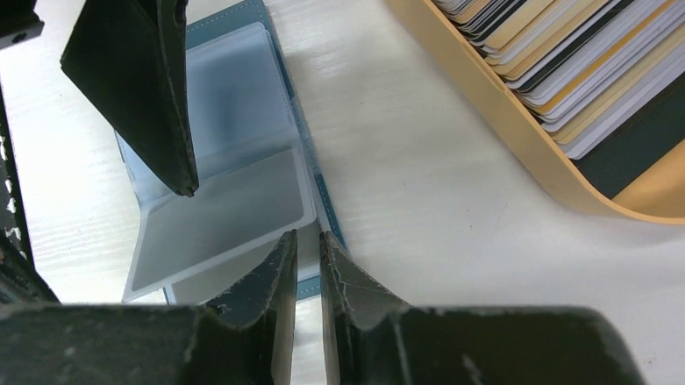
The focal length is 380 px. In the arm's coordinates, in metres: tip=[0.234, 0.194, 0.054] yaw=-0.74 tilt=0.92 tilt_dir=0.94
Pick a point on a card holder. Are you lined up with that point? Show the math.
Card holder: pixel (208, 237)
Going straight down, the gripper lands at: (321, 229)
Offset right in the image ≈ -0.046 m
Offset up in the image ≈ -0.001 m
Image right, in the arm's axes = (cos(yaw), sin(yaw)) = (cos(-0.74), sin(-0.74)) = (0.738, -0.674)
Image up, in the arm's axes = (-sin(yaw), cos(yaw)) = (0.674, 0.738)
Move = offset right * image right + offset up * image up = -0.046 * (0.738, -0.674) + (-0.001) * (0.674, 0.738) = (-0.035, 0.030) m
New position = tip + move = (0.234, 0.194) + (-0.035, 0.030) = (0.199, 0.224) m
Distance to move = sqrt((-0.035)^2 + 0.030^2) = 0.046 m
Lined up (within 0.02 m)? 0.046 >= 0.02, so no
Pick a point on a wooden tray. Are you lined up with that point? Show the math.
Wooden tray: pixel (650, 202)
Going straight down, the gripper lands at: (321, 229)
Offset right in the image ≈ 0.147 m
Offset up in the image ≈ 0.014 m
Image right, in the arm's axes = (cos(yaw), sin(yaw)) = (cos(-0.74), sin(-0.74)) = (0.738, -0.674)
Image up, in the arm's axes = (-sin(yaw), cos(yaw)) = (0.674, 0.738)
Move = offset right * image right + offset up * image up = 0.147 * (0.738, -0.674) + 0.014 * (0.674, 0.738) = (0.118, -0.089) m
New position = tip + move = (0.234, 0.194) + (0.118, -0.089) = (0.352, 0.105) m
Distance to move = sqrt(0.118^2 + (-0.089)^2) = 0.148 m
Lined up (within 0.02 m)? 0.148 >= 0.02, so no
